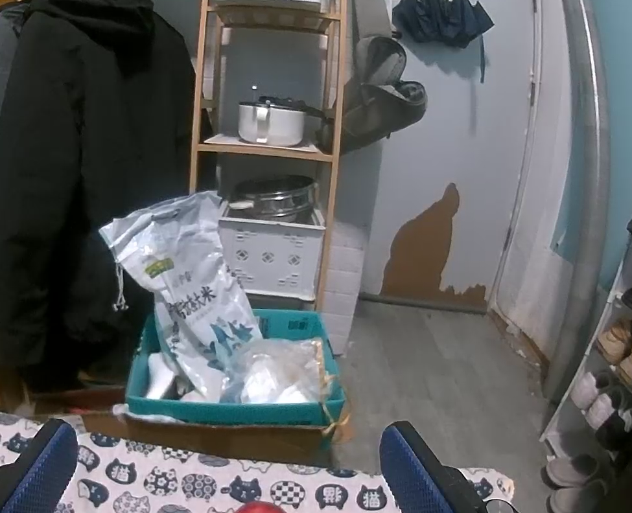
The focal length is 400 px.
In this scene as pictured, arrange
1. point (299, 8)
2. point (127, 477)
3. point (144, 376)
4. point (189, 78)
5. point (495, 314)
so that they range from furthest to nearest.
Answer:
point (495, 314) → point (189, 78) → point (299, 8) → point (144, 376) → point (127, 477)

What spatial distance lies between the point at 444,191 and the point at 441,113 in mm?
331

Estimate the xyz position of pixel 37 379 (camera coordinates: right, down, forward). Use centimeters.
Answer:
(-68.8, 29.4, 78.9)

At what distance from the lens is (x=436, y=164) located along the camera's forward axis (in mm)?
1615

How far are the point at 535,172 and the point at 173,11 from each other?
1537mm

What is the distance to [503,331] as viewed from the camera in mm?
1715

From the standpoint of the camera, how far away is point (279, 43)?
0.976m

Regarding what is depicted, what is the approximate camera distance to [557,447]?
1.012 metres

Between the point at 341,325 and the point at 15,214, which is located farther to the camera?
the point at 341,325

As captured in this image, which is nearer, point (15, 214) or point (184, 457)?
point (184, 457)

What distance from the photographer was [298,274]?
0.843 meters

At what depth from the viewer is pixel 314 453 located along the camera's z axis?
63.5cm

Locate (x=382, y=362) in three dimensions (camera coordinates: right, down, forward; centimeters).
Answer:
(24.4, 36.4, 137.3)

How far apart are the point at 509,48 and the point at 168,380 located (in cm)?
180.1

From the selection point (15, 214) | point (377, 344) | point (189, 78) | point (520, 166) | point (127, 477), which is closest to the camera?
point (127, 477)

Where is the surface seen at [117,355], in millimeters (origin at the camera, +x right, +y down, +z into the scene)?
(-391, 191, 703)

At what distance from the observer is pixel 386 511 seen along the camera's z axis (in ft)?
1.318

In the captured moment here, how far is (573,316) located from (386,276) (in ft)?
2.778

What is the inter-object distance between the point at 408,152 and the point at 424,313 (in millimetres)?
711

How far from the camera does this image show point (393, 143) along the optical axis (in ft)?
5.162

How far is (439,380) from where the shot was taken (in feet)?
4.314

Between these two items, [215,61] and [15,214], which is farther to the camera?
[215,61]

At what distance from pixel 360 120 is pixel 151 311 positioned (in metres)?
0.599
